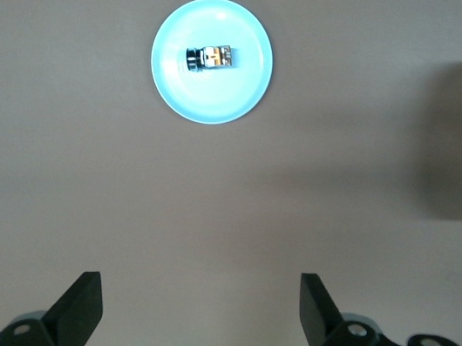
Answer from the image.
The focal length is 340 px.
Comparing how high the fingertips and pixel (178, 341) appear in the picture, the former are higher.
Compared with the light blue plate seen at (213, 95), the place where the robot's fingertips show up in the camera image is lower.
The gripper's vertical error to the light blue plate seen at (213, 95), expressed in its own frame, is 13.8 centimeters up.
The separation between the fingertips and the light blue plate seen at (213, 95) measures 41.3 centimeters.
